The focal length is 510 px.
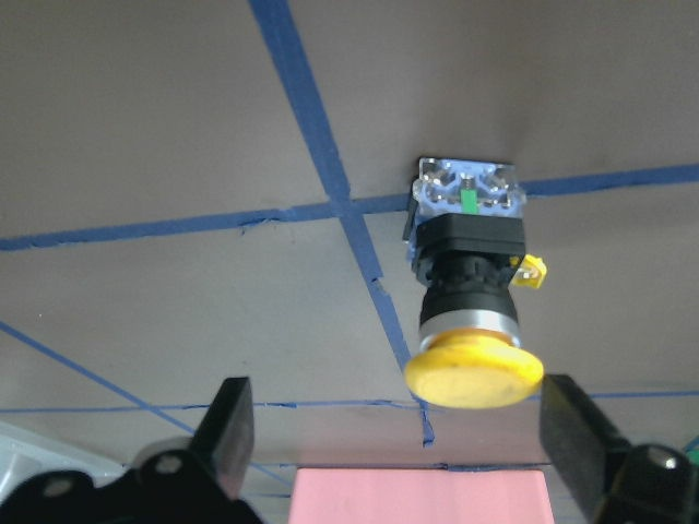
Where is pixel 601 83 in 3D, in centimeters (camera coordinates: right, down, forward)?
(7.0, -5.1, 14.6)

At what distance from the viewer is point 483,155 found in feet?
0.568

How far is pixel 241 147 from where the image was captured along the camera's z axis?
17.6 centimetres

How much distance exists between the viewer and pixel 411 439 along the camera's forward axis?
0.491 m

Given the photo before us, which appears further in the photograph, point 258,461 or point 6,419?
point 258,461

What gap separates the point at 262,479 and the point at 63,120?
62.8 cm

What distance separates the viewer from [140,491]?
0.091 metres

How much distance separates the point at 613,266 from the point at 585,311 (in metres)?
0.043

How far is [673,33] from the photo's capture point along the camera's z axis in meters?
0.132

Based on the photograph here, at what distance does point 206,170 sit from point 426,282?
90 millimetres

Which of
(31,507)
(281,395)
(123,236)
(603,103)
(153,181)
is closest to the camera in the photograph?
(31,507)

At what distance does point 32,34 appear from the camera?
0.468 ft

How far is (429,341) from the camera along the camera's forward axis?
14.5cm

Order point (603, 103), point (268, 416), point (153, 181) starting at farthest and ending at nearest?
point (268, 416), point (153, 181), point (603, 103)

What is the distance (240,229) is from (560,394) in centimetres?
14.1

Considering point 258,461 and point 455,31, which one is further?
point 258,461

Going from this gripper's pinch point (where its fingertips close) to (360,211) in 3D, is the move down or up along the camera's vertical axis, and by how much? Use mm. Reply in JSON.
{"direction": "up", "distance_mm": 58}

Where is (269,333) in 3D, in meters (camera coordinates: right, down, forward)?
(-0.053, 0.044, 0.305)

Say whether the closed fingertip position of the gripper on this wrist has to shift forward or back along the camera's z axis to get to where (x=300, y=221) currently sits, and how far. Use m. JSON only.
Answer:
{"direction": "forward", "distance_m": 0.050}

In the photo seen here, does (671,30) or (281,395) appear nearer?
(671,30)

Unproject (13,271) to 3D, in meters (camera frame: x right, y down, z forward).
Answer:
(-0.174, 0.006, 0.257)

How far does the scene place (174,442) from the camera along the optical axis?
54.4 cm

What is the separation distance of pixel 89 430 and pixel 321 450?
240mm

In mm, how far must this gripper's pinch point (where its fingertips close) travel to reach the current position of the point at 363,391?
232

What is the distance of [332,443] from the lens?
52.3cm

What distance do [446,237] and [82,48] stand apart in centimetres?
11.9

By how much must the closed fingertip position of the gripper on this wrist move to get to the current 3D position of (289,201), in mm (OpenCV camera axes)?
(-38, -62, 40)
